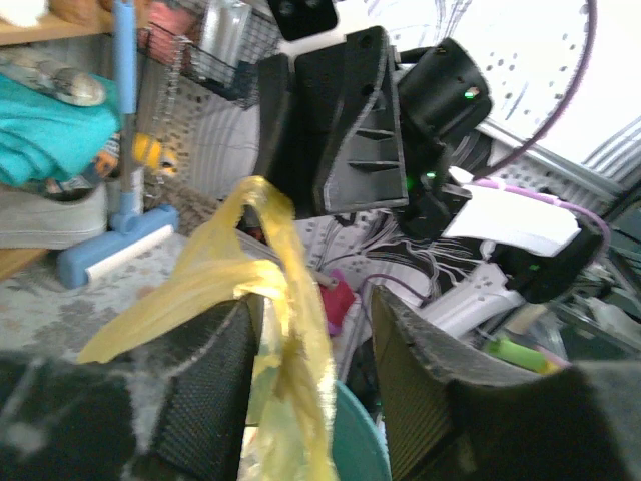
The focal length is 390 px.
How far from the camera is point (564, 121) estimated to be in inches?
26.04

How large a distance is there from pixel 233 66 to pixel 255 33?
11.7 cm

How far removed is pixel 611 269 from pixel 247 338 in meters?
0.80

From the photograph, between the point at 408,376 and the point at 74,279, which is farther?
the point at 74,279

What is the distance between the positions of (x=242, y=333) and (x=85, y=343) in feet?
1.87

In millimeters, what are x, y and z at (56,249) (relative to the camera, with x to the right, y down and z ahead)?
(-443, 3, 649)

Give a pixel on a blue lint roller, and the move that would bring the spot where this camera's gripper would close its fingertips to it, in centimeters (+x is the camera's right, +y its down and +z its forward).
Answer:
[125, 242], offset (-33.6, -2.5, 52.3)

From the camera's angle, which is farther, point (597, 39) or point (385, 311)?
point (597, 39)

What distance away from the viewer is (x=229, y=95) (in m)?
0.66

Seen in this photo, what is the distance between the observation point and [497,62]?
0.65 meters

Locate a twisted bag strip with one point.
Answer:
(291, 332)

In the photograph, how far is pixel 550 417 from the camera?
1.55 inches

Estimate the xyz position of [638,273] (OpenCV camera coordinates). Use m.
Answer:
(0.549, 0.044, 0.663)

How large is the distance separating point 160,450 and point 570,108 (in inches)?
30.85

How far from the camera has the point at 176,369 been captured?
6.5cm

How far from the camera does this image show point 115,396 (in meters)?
0.05

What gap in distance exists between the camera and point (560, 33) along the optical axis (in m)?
0.60

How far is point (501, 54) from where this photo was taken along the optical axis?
639 mm

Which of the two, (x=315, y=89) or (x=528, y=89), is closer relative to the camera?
(x=315, y=89)
